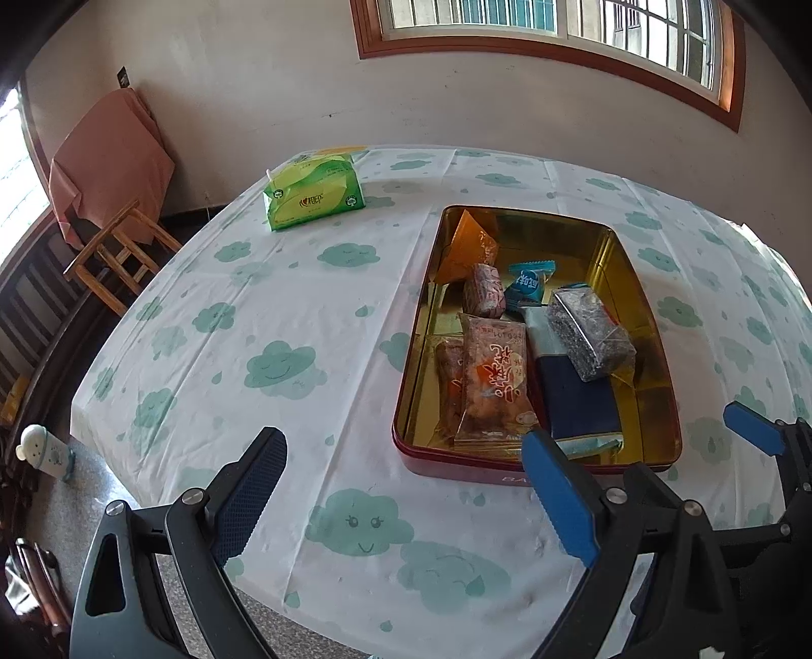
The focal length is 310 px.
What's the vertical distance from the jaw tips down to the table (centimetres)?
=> approx. 7.3 cm
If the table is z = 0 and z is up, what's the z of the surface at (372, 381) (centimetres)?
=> approx. 0.0 cm
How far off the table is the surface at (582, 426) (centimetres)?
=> approx. 3.1 cm
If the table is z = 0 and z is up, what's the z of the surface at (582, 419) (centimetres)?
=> approx. 3.1 cm
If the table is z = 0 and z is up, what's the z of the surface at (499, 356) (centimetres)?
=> approx. 3.9 cm
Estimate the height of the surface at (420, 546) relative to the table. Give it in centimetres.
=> approx. 0.0 cm
